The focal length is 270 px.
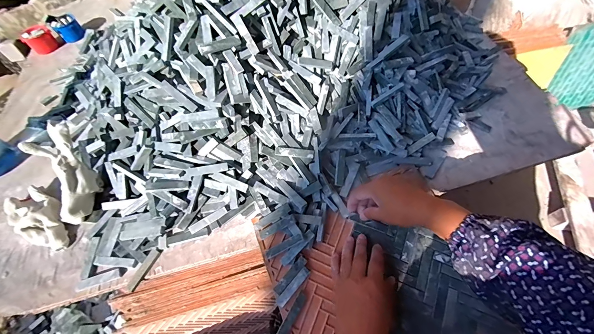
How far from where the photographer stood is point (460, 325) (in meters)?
0.370

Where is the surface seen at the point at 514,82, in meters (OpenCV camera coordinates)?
(0.451, -0.174, 0.567)

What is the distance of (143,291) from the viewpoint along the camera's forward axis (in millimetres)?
538

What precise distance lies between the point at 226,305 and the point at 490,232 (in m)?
0.490

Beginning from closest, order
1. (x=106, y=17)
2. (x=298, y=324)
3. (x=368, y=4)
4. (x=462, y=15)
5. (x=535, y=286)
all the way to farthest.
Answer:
(x=535, y=286), (x=298, y=324), (x=368, y=4), (x=462, y=15), (x=106, y=17)

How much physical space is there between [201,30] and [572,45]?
111.2cm

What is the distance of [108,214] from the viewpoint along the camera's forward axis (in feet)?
1.448

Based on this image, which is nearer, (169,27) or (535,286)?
(535,286)

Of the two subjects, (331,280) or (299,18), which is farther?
(299,18)

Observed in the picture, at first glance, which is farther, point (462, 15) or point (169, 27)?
point (462, 15)

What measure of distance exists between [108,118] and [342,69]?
15.93 inches

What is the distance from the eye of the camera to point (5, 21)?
32.88 inches

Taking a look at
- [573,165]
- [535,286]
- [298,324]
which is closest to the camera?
[535,286]

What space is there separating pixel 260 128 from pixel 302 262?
22.3 cm

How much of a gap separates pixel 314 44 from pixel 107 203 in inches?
17.21

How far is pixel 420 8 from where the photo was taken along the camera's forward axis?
50.5 cm

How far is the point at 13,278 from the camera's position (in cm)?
38.5

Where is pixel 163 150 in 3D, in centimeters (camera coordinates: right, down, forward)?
(-21.6, -2.6, 44.3)

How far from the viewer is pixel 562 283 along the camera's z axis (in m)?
0.251

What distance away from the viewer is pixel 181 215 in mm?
436

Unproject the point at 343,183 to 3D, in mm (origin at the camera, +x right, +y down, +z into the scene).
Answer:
(78, 28, 462)

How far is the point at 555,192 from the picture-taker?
2.828 ft

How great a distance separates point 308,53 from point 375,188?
0.263 meters
